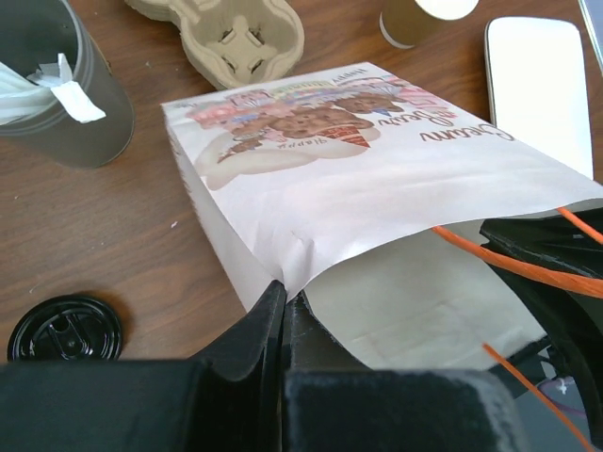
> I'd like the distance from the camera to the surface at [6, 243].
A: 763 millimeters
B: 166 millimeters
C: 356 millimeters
C
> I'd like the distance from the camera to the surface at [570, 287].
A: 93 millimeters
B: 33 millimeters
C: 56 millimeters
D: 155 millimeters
D
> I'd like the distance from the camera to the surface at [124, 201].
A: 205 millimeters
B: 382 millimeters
B
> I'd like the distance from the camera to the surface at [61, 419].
31 millimeters
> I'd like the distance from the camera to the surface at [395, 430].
31 millimeters
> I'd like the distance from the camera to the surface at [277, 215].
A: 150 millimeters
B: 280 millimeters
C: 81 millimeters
A
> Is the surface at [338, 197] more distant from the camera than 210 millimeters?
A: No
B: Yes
A
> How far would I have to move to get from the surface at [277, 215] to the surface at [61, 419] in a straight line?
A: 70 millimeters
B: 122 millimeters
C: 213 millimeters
B
